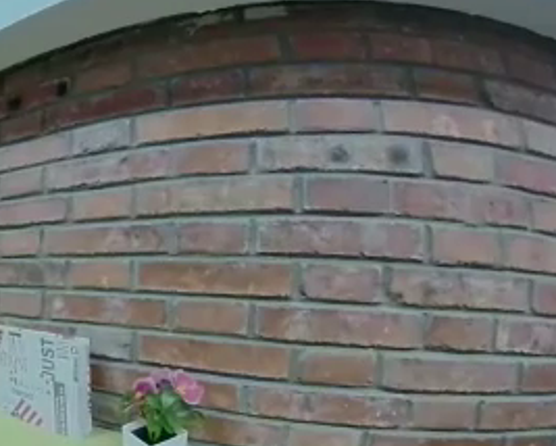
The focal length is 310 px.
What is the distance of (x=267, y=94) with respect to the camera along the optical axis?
49.7 cm

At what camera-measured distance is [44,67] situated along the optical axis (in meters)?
0.494

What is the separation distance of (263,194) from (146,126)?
213mm

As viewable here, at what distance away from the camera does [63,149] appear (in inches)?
18.60

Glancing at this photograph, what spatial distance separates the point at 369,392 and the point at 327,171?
1.028 ft

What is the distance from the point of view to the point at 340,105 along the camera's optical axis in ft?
1.641

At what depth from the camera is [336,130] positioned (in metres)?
0.494

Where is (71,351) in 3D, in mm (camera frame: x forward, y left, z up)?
(366, 293, -183)

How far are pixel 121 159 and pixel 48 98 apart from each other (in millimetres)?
212

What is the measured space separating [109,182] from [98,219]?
0.210 ft

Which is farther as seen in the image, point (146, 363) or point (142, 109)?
point (142, 109)

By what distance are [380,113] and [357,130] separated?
0.149 ft

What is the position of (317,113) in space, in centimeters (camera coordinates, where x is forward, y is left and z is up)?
(49.6, -6.2, 15.7)

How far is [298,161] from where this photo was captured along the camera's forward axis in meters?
0.484

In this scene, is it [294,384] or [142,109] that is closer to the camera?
[294,384]

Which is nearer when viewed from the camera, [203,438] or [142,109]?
[203,438]

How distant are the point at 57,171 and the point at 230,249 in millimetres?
331

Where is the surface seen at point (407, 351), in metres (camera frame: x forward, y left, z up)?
(0.454, -0.194, -0.168)

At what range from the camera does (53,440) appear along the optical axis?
321mm

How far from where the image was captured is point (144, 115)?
48.6 cm

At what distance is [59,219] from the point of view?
17.84 inches
